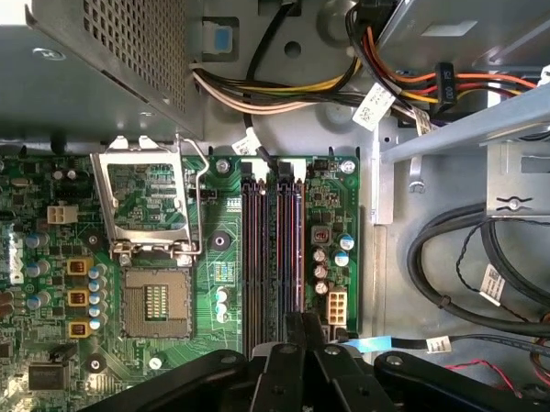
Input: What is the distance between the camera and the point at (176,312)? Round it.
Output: Roughly 21 cm.
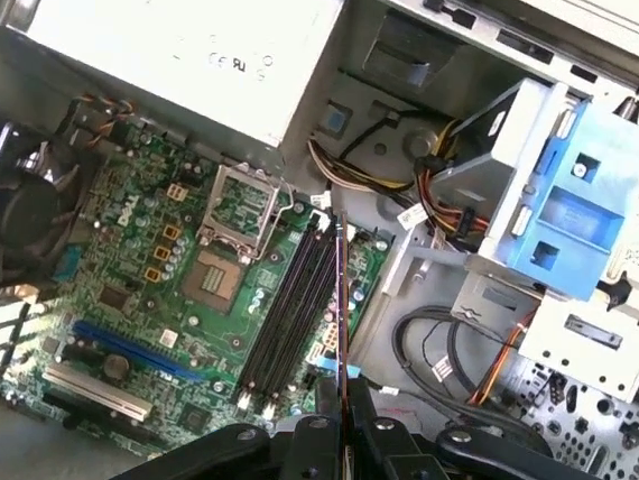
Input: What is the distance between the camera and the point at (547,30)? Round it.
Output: Roughly 20 cm.
